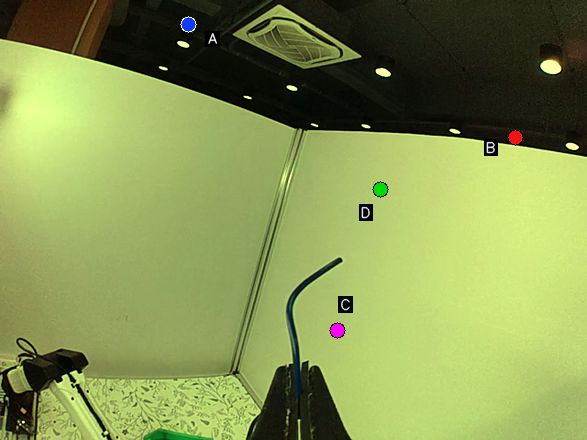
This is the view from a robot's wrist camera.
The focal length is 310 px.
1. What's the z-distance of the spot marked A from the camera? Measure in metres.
3.03 m
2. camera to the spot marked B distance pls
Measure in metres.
3.13 m
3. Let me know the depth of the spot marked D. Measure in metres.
0.76 m
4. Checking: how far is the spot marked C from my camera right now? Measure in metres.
0.78 m
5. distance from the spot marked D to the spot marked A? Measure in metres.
3.48 m
